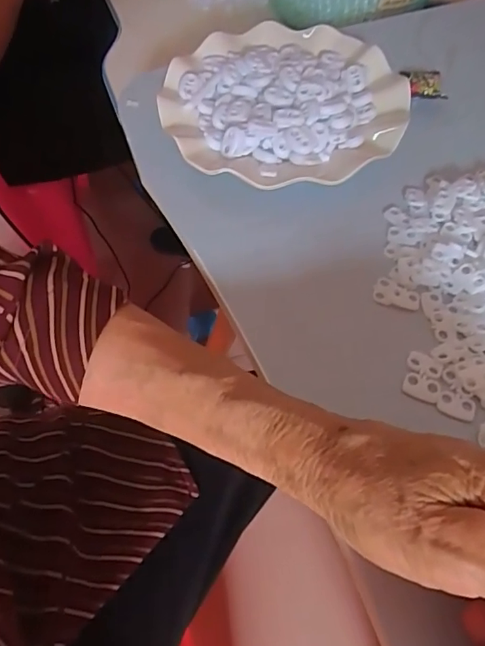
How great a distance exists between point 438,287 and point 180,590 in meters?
0.280

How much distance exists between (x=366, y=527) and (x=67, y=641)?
0.830 ft

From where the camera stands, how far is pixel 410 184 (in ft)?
1.120

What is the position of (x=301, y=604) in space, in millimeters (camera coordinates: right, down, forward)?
(88, 422, 824)

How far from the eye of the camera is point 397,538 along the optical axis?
0.587 ft

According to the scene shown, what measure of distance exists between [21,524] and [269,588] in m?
0.572

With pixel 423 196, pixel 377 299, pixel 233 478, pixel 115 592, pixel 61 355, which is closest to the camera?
pixel 61 355

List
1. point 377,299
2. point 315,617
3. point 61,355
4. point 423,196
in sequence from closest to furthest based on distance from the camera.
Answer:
point 61,355 → point 377,299 → point 423,196 → point 315,617

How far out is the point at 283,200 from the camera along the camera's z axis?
0.319 metres

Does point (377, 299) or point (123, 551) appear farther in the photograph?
point (123, 551)

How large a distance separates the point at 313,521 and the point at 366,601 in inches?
25.08

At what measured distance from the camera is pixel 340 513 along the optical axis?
0.193m

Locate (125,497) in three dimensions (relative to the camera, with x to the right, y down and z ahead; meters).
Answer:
(-0.092, 0.135, 0.414)

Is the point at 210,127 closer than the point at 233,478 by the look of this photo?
Yes

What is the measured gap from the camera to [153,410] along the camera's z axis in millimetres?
256

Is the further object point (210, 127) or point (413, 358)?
point (210, 127)

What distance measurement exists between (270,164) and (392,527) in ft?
0.782

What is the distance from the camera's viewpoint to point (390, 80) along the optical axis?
369mm

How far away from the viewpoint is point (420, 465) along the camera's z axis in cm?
18.6

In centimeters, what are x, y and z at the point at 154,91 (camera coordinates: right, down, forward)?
(-6.8, -17.9, 37.5)

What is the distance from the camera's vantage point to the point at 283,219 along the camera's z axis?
32.0 centimetres

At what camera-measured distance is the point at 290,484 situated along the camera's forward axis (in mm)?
216

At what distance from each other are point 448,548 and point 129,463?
308mm
